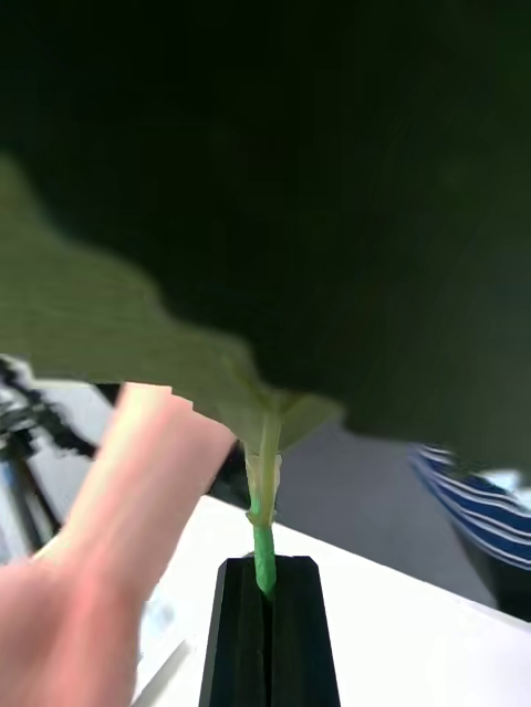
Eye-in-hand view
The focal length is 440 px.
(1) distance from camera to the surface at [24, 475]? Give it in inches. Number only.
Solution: 43
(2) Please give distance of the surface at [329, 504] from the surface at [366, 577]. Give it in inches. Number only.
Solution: 44
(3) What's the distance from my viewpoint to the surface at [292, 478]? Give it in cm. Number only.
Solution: 184
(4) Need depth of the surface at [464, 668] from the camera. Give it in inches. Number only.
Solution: 17
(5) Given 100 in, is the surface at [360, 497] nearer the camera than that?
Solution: yes
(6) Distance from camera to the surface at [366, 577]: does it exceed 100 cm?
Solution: no
